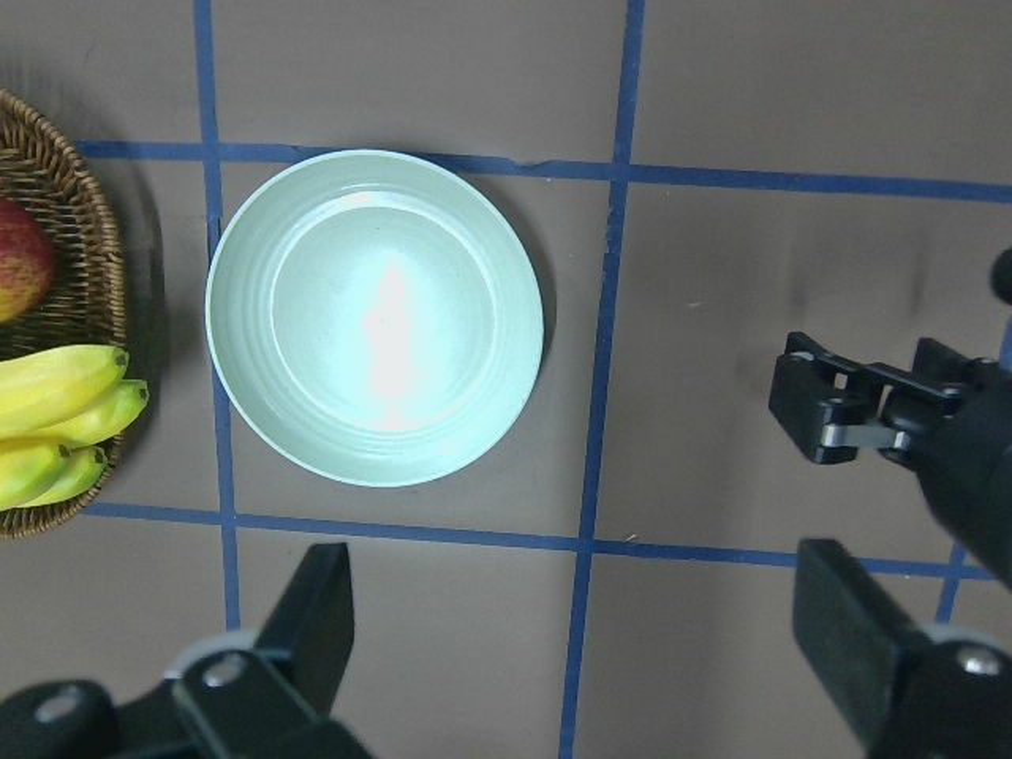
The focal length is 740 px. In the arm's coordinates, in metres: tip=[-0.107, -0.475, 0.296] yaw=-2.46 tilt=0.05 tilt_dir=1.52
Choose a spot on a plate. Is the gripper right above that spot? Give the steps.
Plate: pixel (373, 312)
Going straight down, the gripper lands at: (564, 322)
Gap right in the image ≈ -0.114 m
Gap up in the image ≈ 0.009 m
Image right, in the arm's axes = (cos(yaw), sin(yaw)) = (cos(-2.46), sin(-2.46)) = (-0.777, -0.630)
Image up, in the arm's axes = (-sin(yaw), cos(yaw)) = (0.630, -0.777)
Move = gap right × image right + gap up × image up = -0.114 × (-0.777, -0.630) + 0.009 × (0.630, -0.777) = (0.094, 0.065) m
Target = tip + move = (-0.107, -0.475) + (0.094, 0.065) = (-0.013, -0.410) m
Length of the move = √(0.094² + 0.065²) = 0.114 m
Lined up (within 0.02 m)? 0.114 ≥ 0.02, so no
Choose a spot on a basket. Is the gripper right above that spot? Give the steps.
Basket: pixel (43, 174)
Going straight down, the gripper lands at: (564, 322)
Gap right in the image ≈ -0.304 m
Gap up in the image ≈ 0.092 m
Image right, in the arm's axes = (cos(yaw), sin(yaw)) = (cos(-2.46), sin(-2.46)) = (-0.777, -0.630)
Image up, in the arm's axes = (-sin(yaw), cos(yaw)) = (0.630, -0.777)
Move = gap right × image right + gap up × image up = -0.304 × (-0.777, -0.630) + 0.092 × (0.630, -0.777) = (0.294, 0.120) m
Target = tip + move = (-0.107, -0.475) + (0.294, 0.120) = (0.187, -0.355) m
Length of the move = √(0.294² + 0.120²) = 0.318 m
Lined up (within 0.02 m)? 0.318 ≥ 0.02, so no
